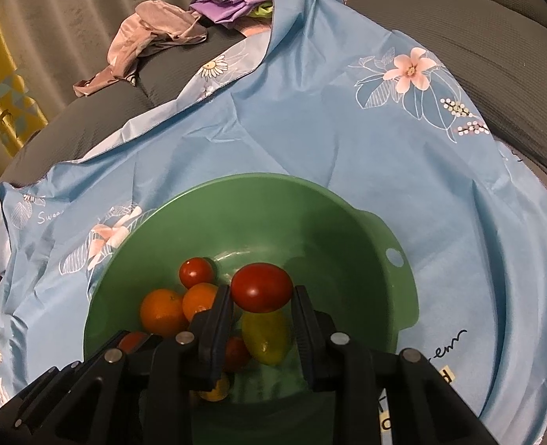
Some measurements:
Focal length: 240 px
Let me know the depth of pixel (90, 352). 0.117 metres
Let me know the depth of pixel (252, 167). 0.317 metres
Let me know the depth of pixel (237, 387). 0.147 metres
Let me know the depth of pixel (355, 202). 0.249 metres
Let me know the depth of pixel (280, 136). 0.356 metres
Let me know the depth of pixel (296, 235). 0.192 metres
